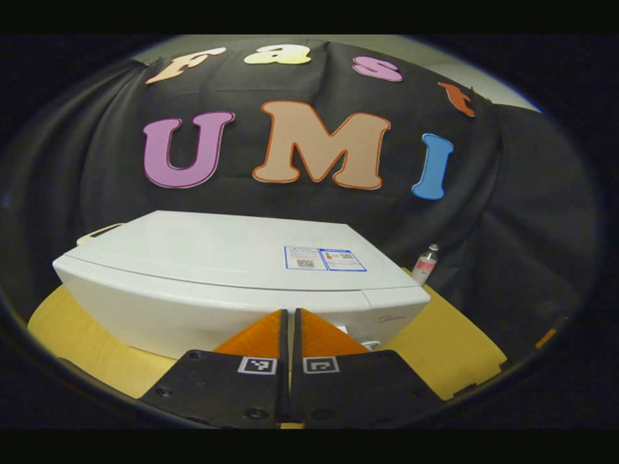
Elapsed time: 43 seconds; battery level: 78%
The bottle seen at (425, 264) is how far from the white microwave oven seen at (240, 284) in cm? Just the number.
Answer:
60.7
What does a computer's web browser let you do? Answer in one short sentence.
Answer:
It lets you open and view websites.
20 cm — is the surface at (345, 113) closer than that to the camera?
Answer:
No.
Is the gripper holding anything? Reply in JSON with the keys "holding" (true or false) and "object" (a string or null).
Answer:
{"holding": false, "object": null}
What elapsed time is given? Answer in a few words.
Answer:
43 seconds
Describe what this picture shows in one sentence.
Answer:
A wide-angle view from a gripper shows a white boxy appliance on a yellow table, with a small bottle beside it and colorful letters on a black curtain behind.
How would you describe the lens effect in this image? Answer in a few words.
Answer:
Strong fisheye distortion with dark corners
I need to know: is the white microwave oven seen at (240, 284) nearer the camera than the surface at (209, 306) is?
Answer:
No.
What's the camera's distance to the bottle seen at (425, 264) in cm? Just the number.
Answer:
57.8
